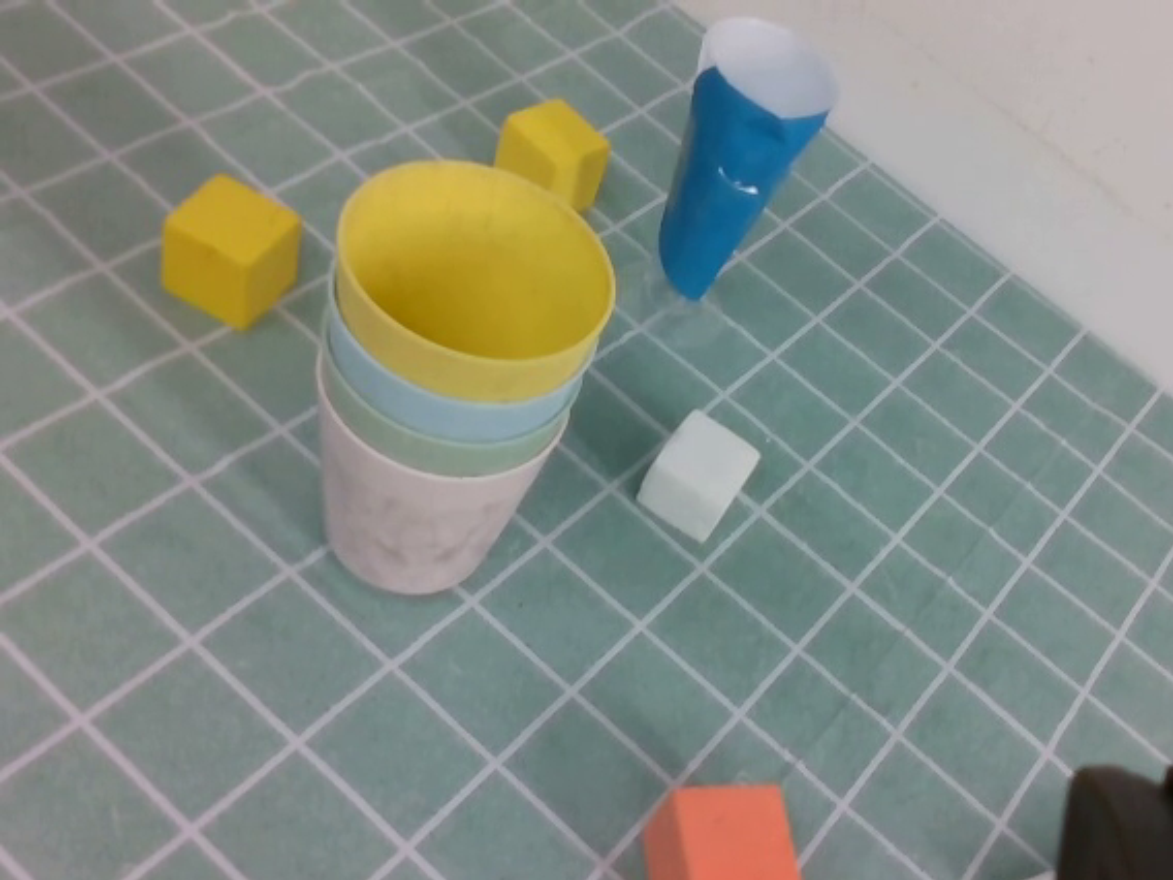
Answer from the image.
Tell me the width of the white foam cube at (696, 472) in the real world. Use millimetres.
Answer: 34
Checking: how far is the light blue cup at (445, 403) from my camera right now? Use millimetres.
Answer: 350
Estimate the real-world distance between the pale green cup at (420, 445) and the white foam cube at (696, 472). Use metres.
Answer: 0.147
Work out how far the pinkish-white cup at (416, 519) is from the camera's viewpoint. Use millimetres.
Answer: 404
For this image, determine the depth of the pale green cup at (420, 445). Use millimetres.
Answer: 367
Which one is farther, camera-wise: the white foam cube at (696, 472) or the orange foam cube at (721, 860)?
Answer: white foam cube
